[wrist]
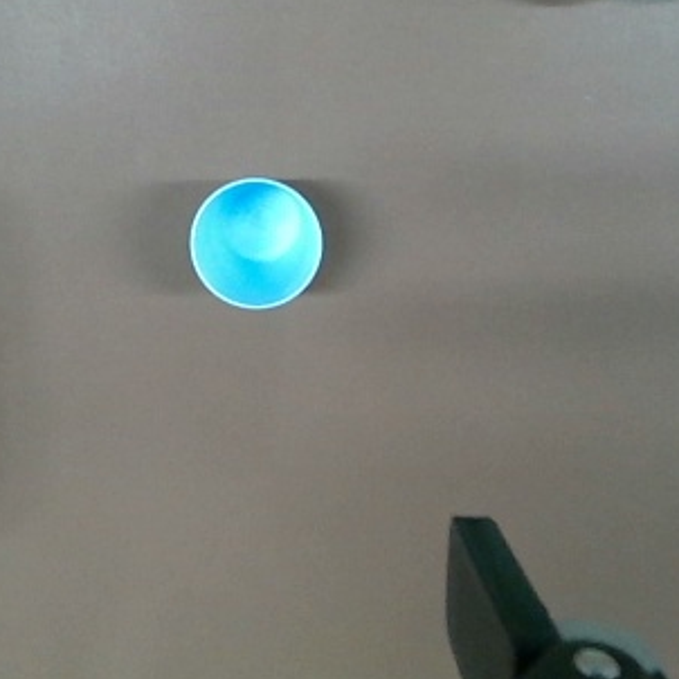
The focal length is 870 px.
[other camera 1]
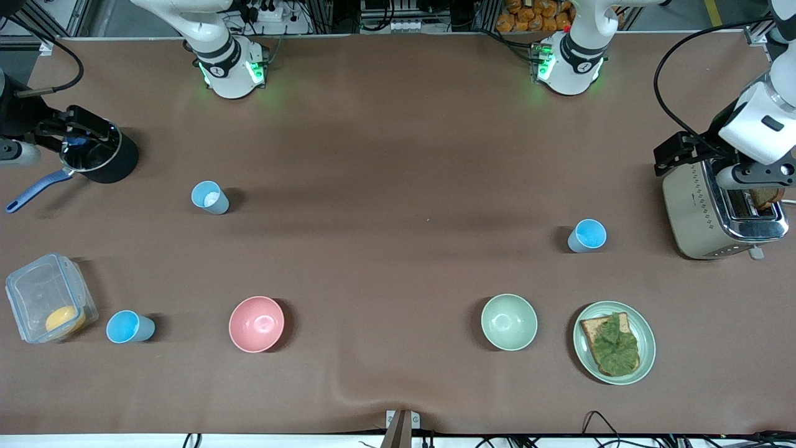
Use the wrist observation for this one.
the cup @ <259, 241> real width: 8.3 cm
